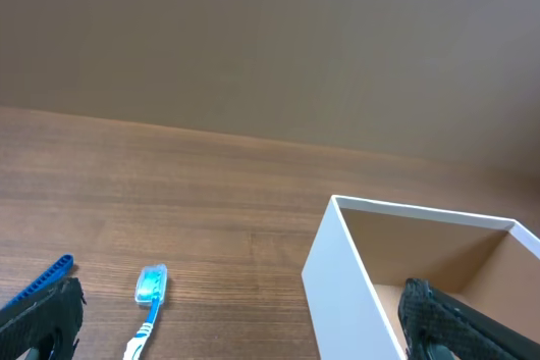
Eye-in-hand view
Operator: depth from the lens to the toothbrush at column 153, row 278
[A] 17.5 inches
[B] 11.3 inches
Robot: [B]
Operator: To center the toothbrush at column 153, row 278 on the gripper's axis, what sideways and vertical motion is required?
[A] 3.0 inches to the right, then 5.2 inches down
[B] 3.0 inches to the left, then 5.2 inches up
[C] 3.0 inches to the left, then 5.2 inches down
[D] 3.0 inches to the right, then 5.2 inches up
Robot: [C]
